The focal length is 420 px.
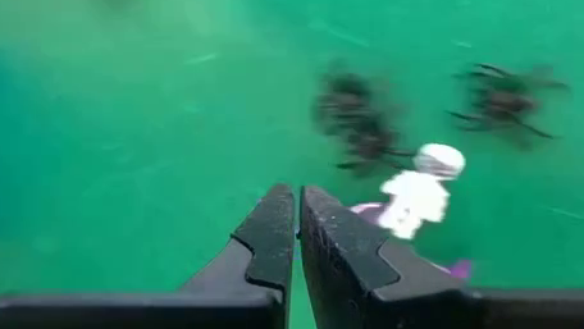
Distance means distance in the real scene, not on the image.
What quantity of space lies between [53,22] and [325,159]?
18.3cm

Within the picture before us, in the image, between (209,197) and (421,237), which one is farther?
(209,197)

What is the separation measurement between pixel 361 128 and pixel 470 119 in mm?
38

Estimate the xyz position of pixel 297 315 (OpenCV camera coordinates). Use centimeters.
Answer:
(0.2, 6.1, 17.3)

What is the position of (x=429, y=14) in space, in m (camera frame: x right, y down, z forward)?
(0.051, -0.056, 0.155)

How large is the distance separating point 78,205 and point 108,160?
3.2 centimetres

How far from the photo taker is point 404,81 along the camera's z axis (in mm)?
159

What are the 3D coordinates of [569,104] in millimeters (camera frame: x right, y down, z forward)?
(90, -20, 140)

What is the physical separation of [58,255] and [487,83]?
225mm

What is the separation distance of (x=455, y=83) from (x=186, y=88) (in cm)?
11.7

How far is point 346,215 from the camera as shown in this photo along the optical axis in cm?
8.7

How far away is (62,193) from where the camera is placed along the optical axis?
0.224 metres

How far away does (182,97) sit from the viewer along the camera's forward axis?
0.195 metres

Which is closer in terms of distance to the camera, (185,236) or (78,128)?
(185,236)

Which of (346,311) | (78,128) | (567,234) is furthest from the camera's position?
(78,128)

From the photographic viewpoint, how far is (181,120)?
0.640 ft

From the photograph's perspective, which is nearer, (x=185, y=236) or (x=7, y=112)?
(x=185, y=236)

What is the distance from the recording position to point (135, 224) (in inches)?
8.05

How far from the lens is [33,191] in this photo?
0.761ft

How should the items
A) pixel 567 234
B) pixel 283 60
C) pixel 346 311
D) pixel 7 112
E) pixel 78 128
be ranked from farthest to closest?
pixel 7 112 > pixel 78 128 > pixel 283 60 > pixel 567 234 > pixel 346 311

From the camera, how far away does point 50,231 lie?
226mm

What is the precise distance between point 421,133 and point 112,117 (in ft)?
0.501

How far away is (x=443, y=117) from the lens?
0.505 ft
